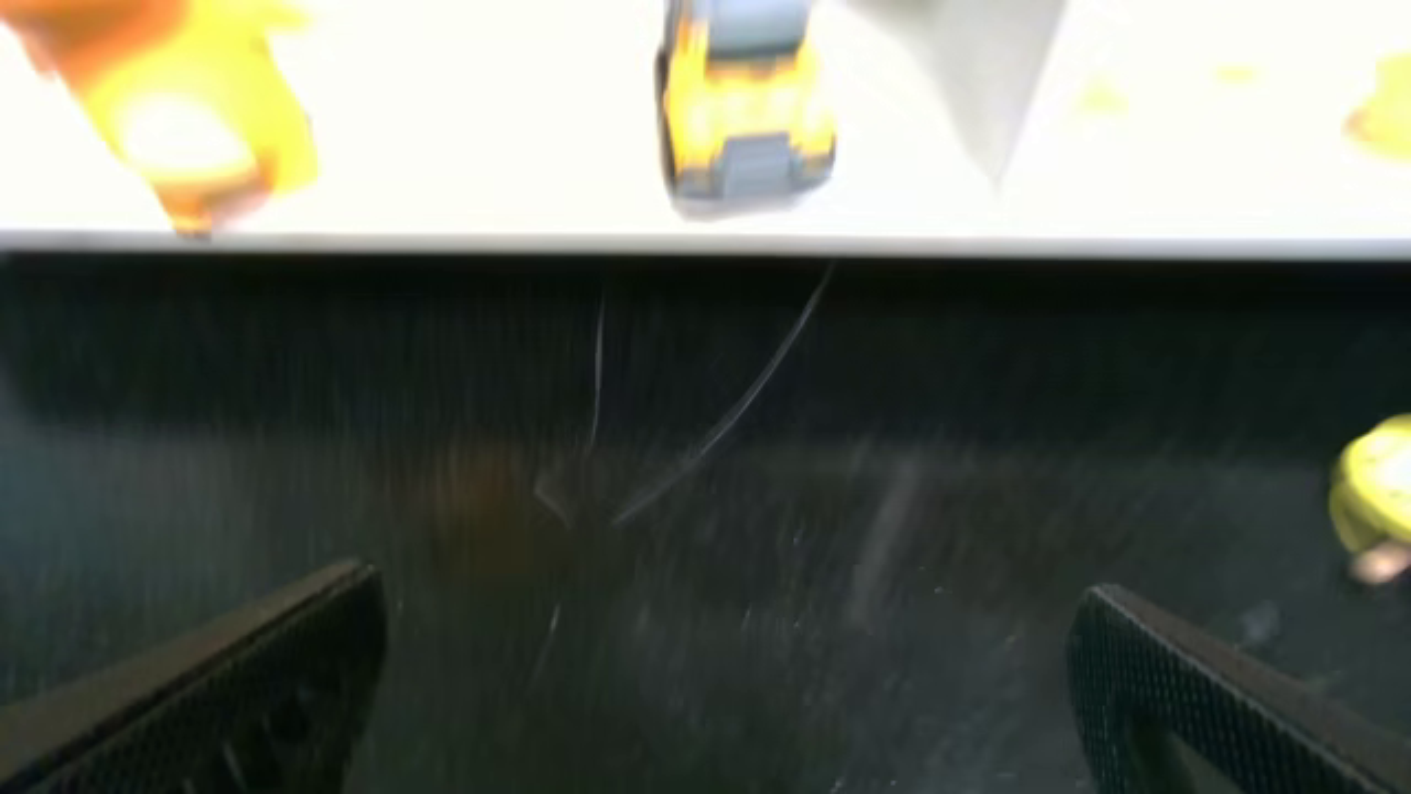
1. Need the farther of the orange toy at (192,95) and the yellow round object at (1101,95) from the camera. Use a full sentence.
From the camera's viewpoint, the farther of the orange toy at (192,95) and the yellow round object at (1101,95) is the yellow round object.
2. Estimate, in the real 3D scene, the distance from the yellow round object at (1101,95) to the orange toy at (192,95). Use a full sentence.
Taking depth into account, the yellow round object at (1101,95) and the orange toy at (192,95) are 35.3 cm apart.
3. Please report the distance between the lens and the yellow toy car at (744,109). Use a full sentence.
The distance between the camera and the yellow toy car at (744,109) comes out to 23.8 cm.
